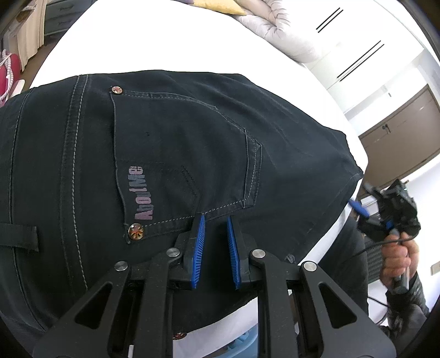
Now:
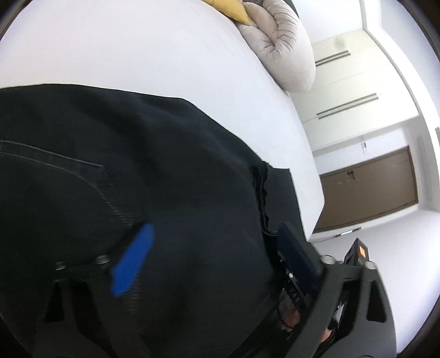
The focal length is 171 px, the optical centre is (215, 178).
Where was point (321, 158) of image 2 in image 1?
[355, 119]
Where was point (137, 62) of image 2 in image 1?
[191, 64]
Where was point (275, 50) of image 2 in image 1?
[278, 29]
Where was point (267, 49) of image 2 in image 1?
[271, 30]
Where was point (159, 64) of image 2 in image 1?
[204, 63]
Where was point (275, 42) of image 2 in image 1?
[275, 22]
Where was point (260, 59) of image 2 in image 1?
[268, 41]
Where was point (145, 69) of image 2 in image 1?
[198, 67]
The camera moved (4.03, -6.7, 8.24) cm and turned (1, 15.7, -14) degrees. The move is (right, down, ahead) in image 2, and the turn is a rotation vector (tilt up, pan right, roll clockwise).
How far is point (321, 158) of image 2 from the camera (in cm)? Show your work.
Match in image 1: (355, 119)
Lens distortion: too large to triangulate
Depth ≈ 211.1 cm
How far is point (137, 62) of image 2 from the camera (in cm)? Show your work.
Match in image 1: (191, 64)
Lens distortion: too large to triangulate
Depth ≈ 17.1 cm
